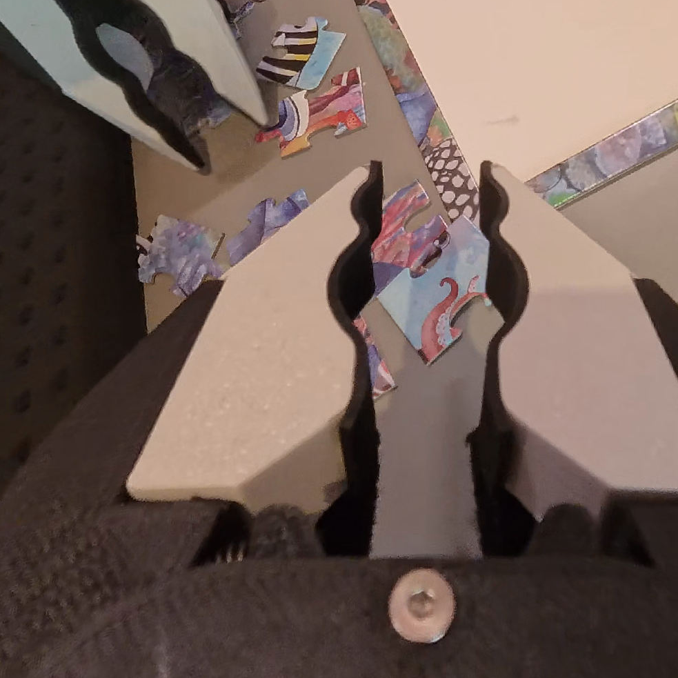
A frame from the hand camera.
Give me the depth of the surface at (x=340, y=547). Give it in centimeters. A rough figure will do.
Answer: 21 cm
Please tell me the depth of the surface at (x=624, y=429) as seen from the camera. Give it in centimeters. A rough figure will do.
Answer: 7 cm
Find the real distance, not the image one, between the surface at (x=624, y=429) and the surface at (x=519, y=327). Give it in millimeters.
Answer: 21 mm
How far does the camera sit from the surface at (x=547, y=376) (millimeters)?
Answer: 75 mm
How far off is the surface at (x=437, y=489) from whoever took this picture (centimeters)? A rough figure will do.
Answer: 19 cm
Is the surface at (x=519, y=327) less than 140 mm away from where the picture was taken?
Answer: Yes
